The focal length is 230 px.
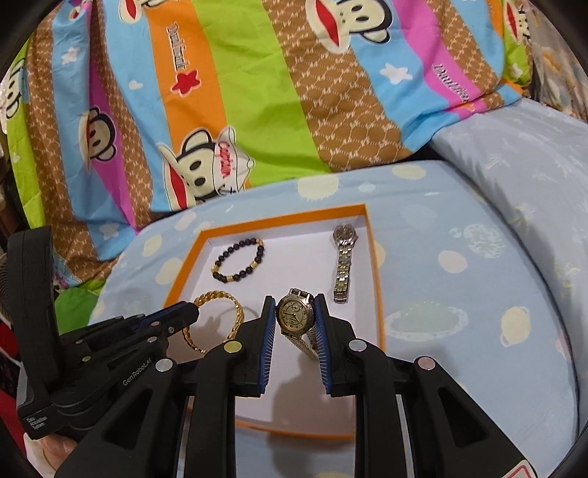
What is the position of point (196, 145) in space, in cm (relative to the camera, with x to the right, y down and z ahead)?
(-20.3, -20.9, 40.2)

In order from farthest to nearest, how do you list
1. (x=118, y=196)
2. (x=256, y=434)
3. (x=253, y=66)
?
(x=118, y=196), (x=253, y=66), (x=256, y=434)

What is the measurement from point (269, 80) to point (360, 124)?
196mm

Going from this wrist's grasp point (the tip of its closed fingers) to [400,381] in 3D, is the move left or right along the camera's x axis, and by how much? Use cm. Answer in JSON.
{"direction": "right", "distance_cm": 3.6}

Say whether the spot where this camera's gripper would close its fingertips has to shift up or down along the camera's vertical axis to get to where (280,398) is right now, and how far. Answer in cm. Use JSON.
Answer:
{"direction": "down", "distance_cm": 7.8}

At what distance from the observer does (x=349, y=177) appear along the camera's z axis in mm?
317

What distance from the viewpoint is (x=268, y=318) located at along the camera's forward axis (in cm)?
9.9

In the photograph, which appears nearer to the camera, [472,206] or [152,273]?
[472,206]

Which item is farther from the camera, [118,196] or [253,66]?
[118,196]

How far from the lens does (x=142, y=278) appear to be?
11.94 inches

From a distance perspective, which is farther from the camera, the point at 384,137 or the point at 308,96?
the point at 308,96

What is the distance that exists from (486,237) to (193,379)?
269 millimetres

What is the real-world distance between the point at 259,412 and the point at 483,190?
0.335 m

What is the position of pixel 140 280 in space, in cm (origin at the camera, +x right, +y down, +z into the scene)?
(-24.7, 5.3, 30.1)

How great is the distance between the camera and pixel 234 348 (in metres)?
0.076

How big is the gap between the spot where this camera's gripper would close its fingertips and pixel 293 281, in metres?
0.092

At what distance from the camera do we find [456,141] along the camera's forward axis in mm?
250

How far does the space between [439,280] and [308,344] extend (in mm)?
128

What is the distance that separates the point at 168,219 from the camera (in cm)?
40.3

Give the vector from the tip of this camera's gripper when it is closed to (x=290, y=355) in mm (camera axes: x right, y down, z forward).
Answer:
(-5, 51, 41)

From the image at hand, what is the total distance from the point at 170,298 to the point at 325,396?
183 mm

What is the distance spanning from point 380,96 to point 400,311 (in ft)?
1.243

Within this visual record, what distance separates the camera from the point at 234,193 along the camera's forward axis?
14.73 inches

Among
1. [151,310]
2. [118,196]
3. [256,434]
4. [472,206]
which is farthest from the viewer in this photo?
[118,196]

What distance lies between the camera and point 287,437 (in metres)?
0.121

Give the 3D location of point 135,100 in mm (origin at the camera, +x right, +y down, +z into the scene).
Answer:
(-365, -337, 341)

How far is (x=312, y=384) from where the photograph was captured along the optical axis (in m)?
0.148
